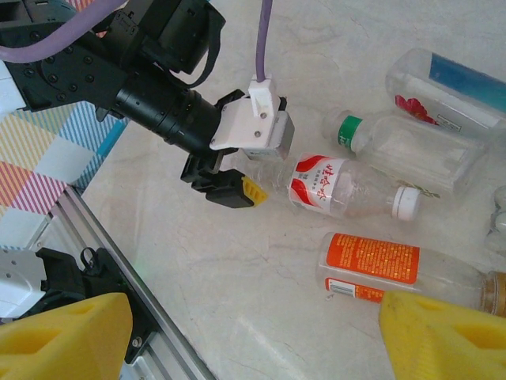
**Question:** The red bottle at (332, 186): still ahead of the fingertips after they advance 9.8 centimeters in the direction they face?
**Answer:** Yes

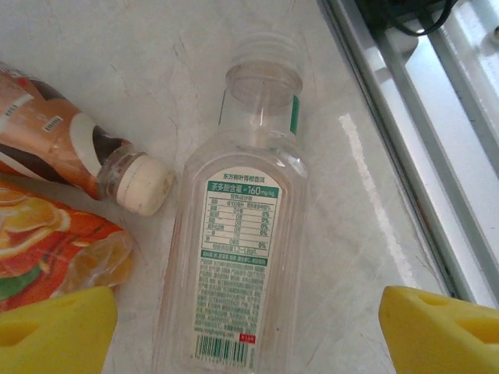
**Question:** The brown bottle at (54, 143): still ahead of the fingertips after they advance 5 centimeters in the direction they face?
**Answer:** Yes

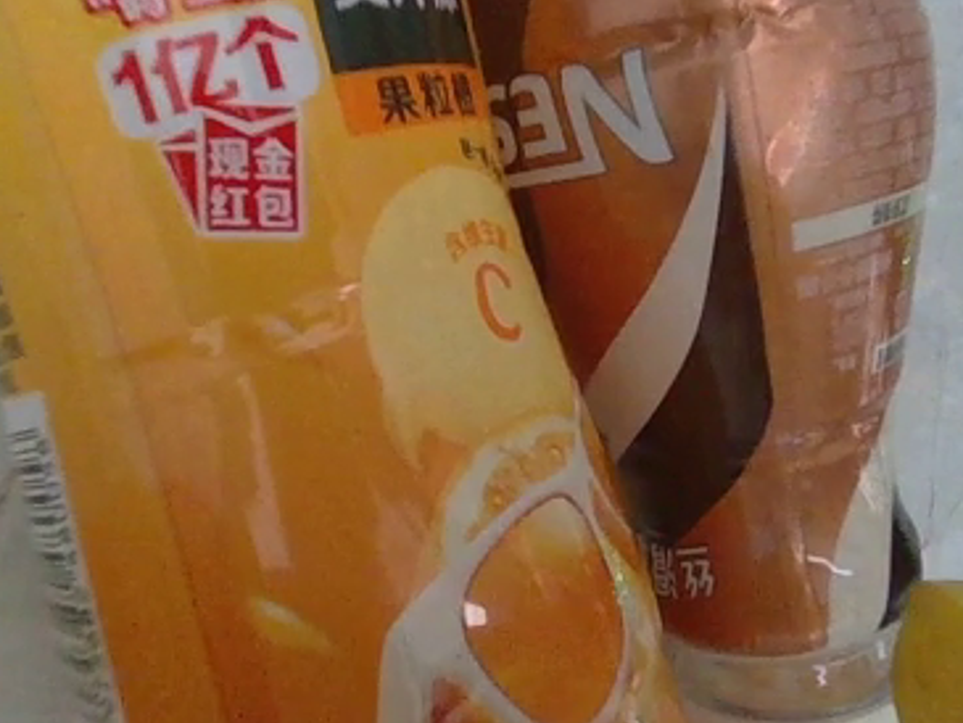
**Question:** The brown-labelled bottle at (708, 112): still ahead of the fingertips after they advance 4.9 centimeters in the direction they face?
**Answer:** No

